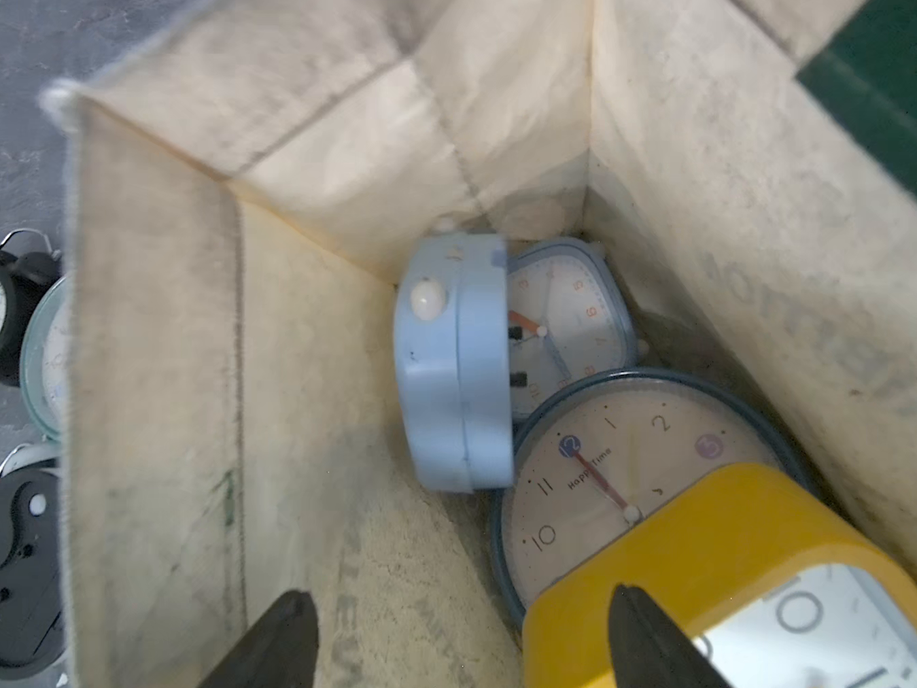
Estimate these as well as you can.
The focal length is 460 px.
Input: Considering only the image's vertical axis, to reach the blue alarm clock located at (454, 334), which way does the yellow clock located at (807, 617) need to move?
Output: up
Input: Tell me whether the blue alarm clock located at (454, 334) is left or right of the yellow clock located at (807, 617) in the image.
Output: left
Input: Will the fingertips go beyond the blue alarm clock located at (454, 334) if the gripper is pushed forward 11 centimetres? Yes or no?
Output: yes
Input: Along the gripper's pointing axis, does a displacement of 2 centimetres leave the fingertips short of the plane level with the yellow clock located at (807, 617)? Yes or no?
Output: no
